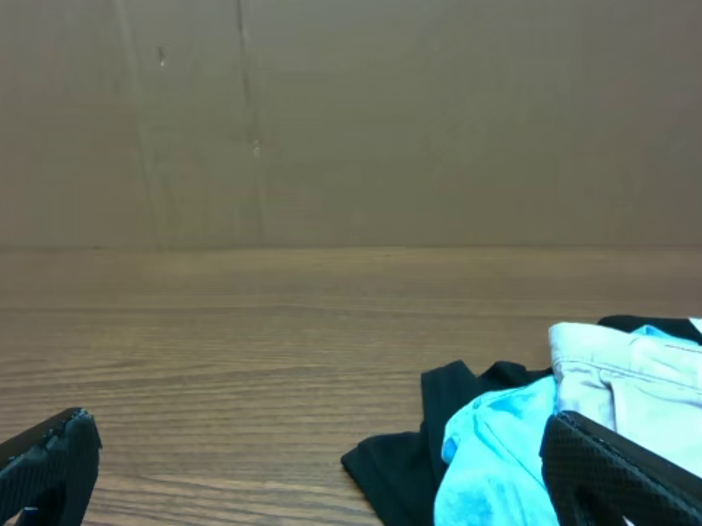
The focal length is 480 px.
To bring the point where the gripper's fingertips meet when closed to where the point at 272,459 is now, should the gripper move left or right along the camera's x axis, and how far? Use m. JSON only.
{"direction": "left", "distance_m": 0.047}

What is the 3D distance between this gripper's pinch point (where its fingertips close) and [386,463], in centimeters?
23.2

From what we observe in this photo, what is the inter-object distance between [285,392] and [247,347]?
77 millimetres

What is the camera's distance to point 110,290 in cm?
54.2

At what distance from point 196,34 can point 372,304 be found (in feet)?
1.22

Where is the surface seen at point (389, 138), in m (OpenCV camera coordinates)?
(0.046, -0.152, 0.582)

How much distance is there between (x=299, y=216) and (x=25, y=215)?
1.293 ft

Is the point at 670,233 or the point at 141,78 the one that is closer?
the point at 141,78

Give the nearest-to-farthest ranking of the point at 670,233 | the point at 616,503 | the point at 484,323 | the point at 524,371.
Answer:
the point at 616,503, the point at 524,371, the point at 484,323, the point at 670,233

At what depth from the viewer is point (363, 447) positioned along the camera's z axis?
1.037 ft

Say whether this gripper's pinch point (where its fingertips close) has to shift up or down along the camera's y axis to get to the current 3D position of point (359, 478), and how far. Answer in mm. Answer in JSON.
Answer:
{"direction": "down", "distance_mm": 102}

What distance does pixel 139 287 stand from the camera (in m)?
0.55

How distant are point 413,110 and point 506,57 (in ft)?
0.38

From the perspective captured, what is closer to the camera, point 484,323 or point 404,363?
point 404,363

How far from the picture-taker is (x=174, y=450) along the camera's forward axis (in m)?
0.33

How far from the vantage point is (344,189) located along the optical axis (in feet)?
2.00

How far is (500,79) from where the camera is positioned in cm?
55.2

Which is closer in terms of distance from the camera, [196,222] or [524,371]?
[524,371]

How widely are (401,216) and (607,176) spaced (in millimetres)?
252

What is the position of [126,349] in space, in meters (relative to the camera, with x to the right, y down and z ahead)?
(-0.213, 0.083, 0.435)

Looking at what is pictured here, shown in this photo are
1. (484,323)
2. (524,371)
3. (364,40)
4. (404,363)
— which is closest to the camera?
(524,371)

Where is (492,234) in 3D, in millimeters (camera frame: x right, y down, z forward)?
(182, -37, 630)

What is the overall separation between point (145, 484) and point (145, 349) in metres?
0.16

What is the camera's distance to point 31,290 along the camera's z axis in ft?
1.78

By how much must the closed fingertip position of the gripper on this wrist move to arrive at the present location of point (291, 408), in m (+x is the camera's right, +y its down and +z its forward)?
(-0.040, 0.079, 0.272)

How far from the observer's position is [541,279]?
0.55 m

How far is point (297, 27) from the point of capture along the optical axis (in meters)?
0.53
